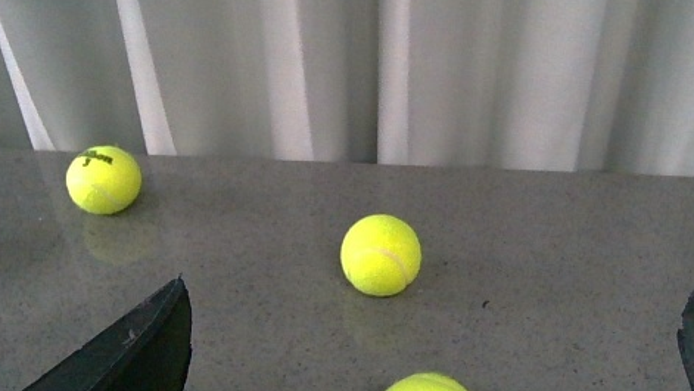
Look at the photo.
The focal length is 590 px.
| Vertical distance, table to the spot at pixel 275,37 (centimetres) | 16 |
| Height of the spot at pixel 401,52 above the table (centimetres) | 14 |
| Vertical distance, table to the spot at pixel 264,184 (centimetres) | 0 |
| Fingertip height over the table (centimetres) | 27 |
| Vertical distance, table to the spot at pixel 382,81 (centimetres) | 10 |
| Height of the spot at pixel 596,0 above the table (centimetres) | 21 |
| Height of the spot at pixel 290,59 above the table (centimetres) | 13 |
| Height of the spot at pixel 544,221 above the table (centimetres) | 0 |
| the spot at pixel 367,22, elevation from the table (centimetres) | 17 |
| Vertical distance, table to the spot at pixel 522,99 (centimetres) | 8 |
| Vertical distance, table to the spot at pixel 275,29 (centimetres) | 17 |
